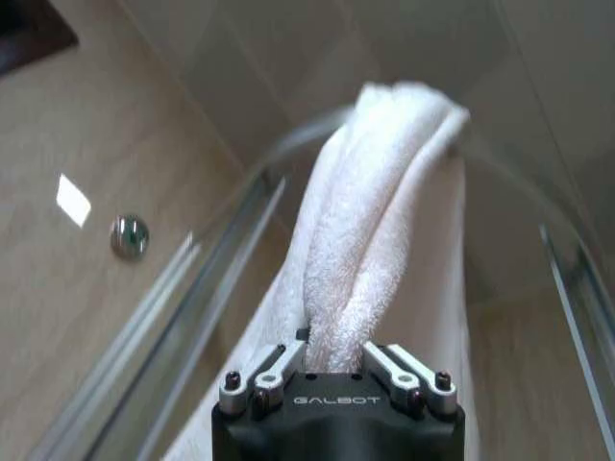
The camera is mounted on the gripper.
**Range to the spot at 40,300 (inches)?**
I'd say 26.8 inches.

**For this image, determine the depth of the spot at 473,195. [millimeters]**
About 977 millimeters.

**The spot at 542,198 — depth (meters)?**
I'd estimate 0.556 meters.

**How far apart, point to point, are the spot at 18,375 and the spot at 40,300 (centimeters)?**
About 11.9 centimeters, straight-line.

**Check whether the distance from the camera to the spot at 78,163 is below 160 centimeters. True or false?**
True.

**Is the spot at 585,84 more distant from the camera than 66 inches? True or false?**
False.

